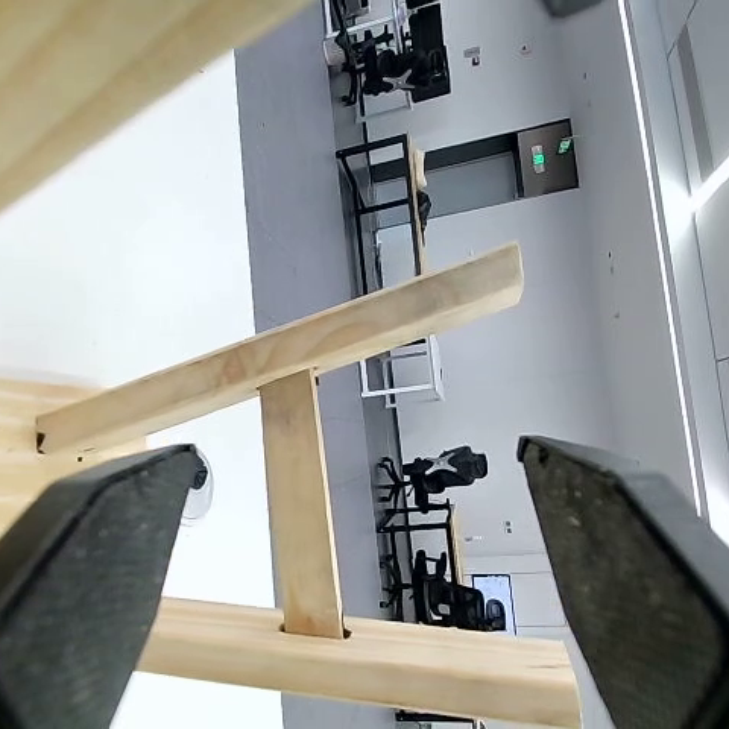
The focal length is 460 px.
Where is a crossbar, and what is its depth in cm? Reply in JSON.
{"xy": [293, 348], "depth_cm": 18.2}
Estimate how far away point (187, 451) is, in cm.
9.2
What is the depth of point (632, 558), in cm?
6.4
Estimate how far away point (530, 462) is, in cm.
9.6
